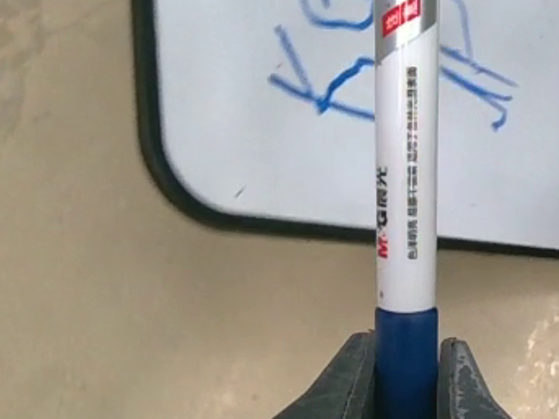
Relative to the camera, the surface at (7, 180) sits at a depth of 38.7 cm.
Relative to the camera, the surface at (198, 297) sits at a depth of 37.2 cm.
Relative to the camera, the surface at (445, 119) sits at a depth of 28.7 cm.
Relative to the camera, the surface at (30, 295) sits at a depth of 36.9 cm.
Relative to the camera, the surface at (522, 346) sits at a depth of 37.0 cm.
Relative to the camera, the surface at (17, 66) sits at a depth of 40.7 cm.
